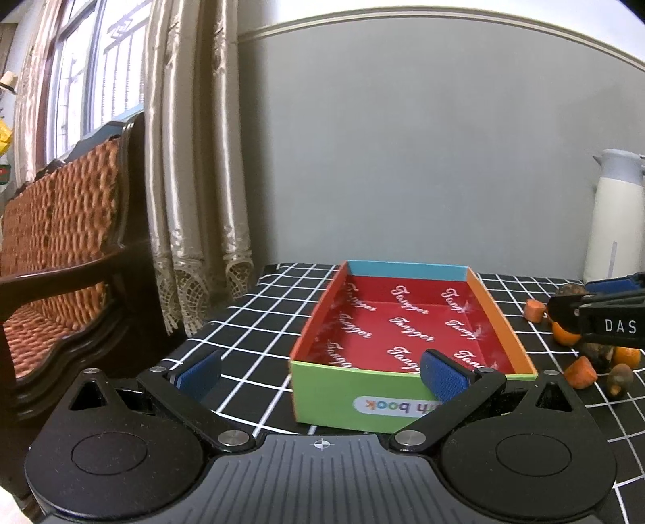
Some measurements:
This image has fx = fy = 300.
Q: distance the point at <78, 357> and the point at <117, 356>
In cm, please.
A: 10.0 cm
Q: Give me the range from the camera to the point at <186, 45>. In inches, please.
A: 16.9 in
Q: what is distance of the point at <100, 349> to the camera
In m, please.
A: 0.520 m
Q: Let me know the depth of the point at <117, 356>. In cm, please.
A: 55.0 cm
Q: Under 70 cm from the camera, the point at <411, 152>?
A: yes
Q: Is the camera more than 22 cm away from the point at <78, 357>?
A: yes
